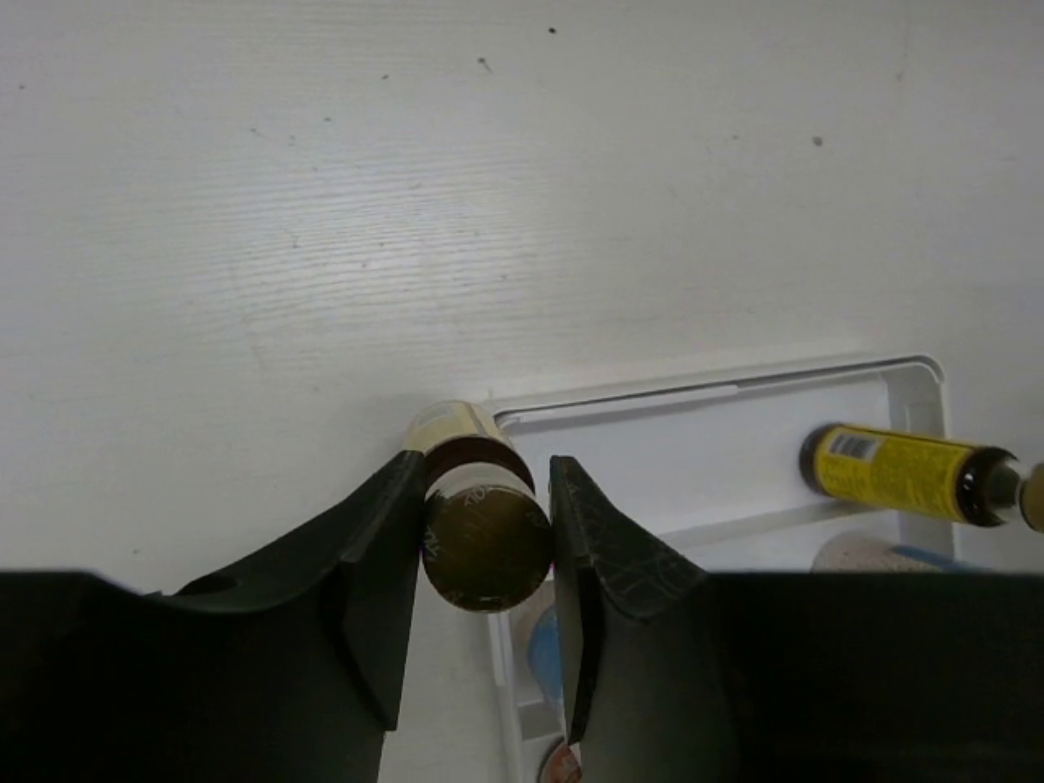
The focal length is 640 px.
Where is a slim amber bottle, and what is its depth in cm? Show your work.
Location: (485, 552)
Opposite edges: (426, 514), (536, 496)
Apparent size = √((536 - 426)² + (514 - 496)²) = 111 px
Actual size ≈ 2.4 cm
Distance = focal length × actual size / apparent size = 640 × 2.4 / 111 = 13.8 cm
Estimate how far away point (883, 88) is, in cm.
39.3
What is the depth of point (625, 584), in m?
0.074
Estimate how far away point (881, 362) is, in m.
0.350
